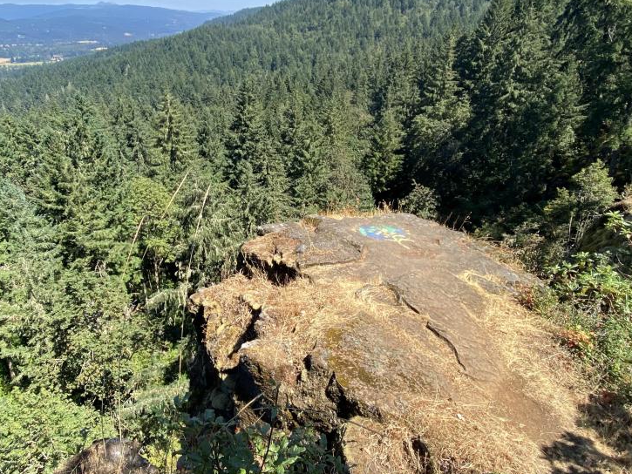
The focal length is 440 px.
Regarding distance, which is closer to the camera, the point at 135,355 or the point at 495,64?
the point at 135,355

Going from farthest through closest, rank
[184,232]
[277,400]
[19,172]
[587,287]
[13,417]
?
[19,172] → [184,232] → [13,417] → [587,287] → [277,400]

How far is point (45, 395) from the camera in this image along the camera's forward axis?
15262 millimetres

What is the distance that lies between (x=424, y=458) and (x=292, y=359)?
215 cm

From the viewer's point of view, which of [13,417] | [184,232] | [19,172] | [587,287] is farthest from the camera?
[19,172]

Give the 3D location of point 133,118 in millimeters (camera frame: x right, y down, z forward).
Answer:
(-23714, -15312, 54453)

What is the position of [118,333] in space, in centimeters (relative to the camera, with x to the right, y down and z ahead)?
(-771, 369, 1657)

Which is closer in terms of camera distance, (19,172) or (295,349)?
(295,349)

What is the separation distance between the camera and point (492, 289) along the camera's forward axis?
798 centimetres

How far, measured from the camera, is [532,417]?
5.31 metres

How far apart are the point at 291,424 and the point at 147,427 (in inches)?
79.8

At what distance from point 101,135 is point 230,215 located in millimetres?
27372

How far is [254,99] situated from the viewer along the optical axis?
127ft

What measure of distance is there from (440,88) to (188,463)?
50.9 metres

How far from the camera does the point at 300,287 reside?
7827mm

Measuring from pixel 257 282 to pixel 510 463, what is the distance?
539cm

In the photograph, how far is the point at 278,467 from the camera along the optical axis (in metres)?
2.99

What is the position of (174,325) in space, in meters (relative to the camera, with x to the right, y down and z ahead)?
(-5.97, 3.66, 18.07)

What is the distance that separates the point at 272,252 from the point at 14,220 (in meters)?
22.1

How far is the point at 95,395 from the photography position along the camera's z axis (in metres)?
15.6

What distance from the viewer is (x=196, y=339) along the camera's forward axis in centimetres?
896

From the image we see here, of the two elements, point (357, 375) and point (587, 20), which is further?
point (587, 20)

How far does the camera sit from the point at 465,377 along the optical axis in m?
5.76
